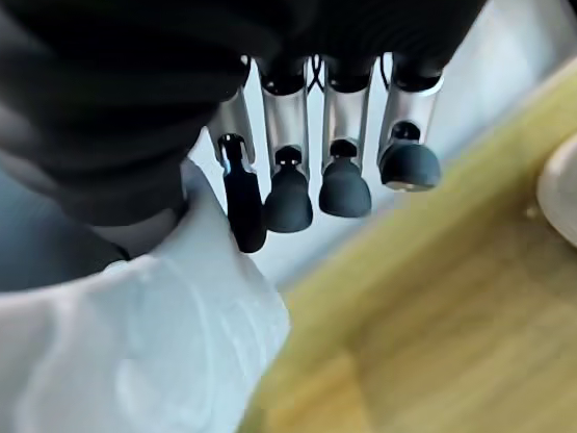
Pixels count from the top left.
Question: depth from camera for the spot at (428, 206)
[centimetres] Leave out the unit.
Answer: 28.0

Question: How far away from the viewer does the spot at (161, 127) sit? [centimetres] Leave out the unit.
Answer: 5.9

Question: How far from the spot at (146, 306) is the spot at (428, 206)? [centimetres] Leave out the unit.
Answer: 26.1

